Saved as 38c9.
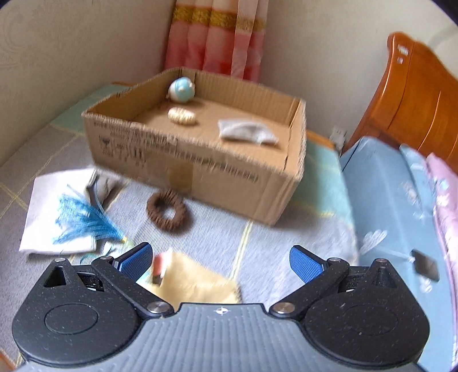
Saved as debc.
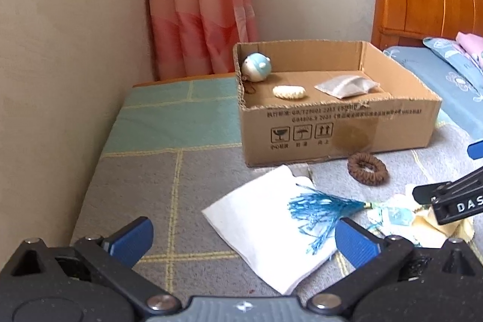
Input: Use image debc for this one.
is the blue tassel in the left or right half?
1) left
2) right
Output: 2
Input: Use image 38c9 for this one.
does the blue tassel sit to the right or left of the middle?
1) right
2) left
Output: 2
